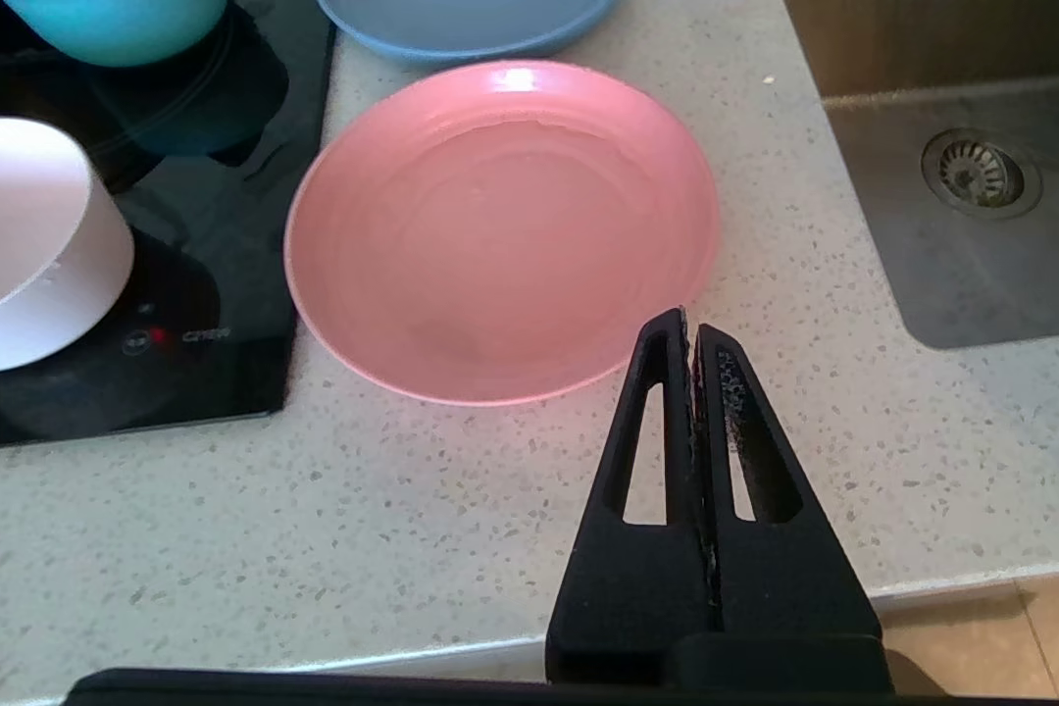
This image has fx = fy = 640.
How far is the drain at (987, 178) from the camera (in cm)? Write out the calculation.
Real size: about 11.6 cm
Opposite edges: (925, 147), (1036, 203)
Size in pixels = sqrt((1036 - 925)^2 + (203 - 147)^2) = 124 px
Depth = focal length * real size / size in pixels = 640 * 11.6 / 124 = 59.9 cm
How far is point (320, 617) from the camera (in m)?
0.253
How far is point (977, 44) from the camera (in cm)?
66.0
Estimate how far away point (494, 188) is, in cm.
35.1
